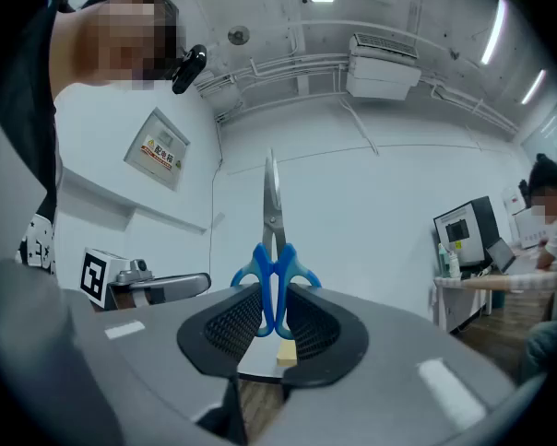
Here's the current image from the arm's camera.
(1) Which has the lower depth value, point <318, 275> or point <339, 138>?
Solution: Point <318, 275>.
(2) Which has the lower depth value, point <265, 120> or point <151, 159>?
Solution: Point <151, 159>.
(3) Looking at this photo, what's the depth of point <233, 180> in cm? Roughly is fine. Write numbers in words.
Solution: One hundred forty-three centimetres.
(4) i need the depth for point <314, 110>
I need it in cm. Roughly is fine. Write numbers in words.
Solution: One hundred fifty centimetres.
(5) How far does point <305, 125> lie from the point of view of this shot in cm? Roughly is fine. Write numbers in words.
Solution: One hundred forty-five centimetres.
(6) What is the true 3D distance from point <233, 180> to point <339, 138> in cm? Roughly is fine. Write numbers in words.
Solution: One hundred twenty-seven centimetres.
